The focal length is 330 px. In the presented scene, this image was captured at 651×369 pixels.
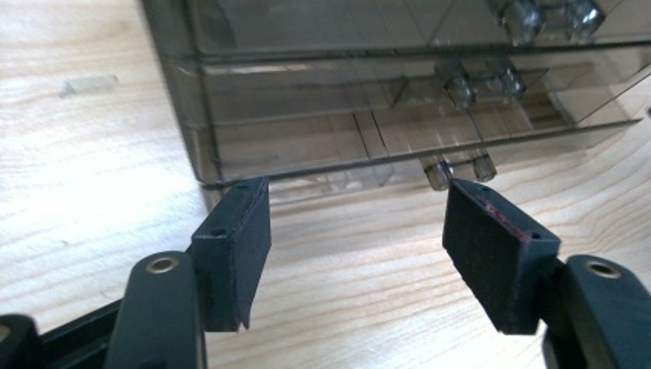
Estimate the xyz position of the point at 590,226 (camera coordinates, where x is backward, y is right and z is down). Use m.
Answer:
(-0.222, 0.178, 0.028)

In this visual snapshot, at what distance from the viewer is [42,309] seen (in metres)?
0.115

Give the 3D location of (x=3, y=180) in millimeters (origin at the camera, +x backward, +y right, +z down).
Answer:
(-127, -123, -2)

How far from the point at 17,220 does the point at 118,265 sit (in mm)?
38

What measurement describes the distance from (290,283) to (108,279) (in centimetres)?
8.0

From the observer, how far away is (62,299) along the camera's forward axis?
0.390 ft

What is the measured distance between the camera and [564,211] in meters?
0.221

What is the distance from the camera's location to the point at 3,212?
0.123 meters

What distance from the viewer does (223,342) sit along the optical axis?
0.140 m

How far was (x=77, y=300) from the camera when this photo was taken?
12.1cm

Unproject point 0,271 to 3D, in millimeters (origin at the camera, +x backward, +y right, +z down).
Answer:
(-114, -112, 30)

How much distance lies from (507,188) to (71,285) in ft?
0.770

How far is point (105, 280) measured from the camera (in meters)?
0.129

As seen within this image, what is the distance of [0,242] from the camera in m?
0.118

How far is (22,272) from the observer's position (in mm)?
117
